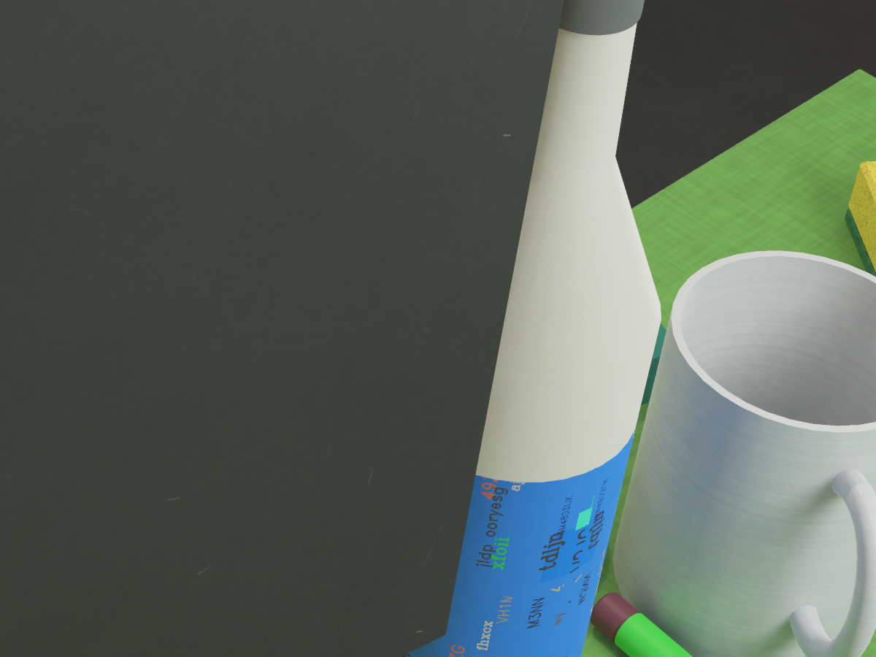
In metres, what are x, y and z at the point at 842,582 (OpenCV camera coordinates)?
(0.135, 0.085, 0.848)

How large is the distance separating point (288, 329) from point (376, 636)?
5.08 inches

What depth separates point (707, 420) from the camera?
811 mm

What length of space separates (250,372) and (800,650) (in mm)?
362

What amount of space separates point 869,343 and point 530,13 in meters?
0.357

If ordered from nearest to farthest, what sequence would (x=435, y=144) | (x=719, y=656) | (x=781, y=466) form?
(x=435, y=144), (x=781, y=466), (x=719, y=656)

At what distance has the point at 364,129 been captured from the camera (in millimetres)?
532

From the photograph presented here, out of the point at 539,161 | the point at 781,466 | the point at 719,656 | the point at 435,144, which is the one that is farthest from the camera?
the point at 719,656

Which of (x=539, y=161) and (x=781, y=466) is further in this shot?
(x=781, y=466)

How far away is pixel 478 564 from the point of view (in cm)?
72.5

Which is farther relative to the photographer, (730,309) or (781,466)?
(730,309)

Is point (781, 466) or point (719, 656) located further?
point (719, 656)

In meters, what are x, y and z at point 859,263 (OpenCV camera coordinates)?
(0.175, -0.027, 1.050)

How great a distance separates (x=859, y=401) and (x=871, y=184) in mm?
183

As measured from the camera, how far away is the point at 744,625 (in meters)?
0.852

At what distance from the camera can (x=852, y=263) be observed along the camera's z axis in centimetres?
104.9

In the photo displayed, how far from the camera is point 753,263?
86.0cm

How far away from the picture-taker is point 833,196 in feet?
3.556

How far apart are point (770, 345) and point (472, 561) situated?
203 mm

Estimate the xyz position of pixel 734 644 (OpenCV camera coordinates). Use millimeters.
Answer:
(100, 107, 858)

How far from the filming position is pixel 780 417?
796 mm

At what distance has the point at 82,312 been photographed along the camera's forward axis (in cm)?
50.9

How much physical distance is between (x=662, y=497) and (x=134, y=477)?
1.068 feet
